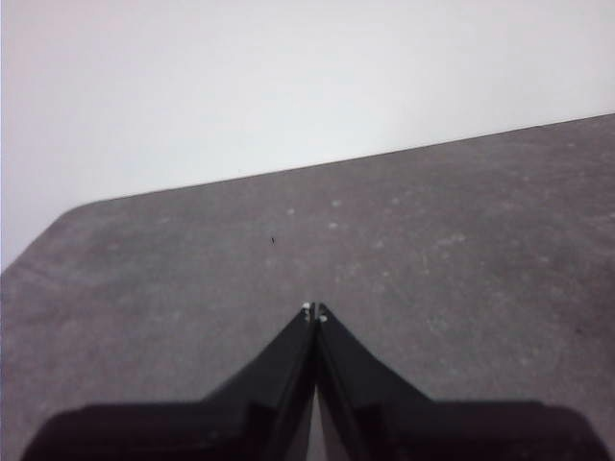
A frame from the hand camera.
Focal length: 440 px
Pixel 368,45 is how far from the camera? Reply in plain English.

719 millimetres from the camera.

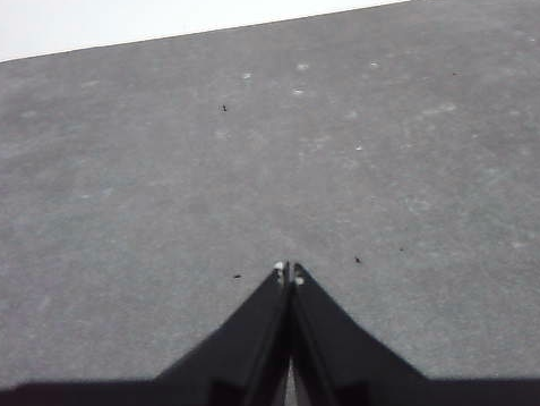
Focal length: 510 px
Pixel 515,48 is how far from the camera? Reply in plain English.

554 millimetres from the camera.

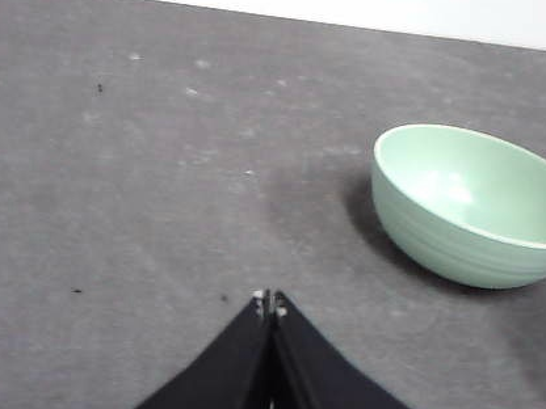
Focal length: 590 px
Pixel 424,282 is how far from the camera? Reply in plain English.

362 millimetres from the camera.

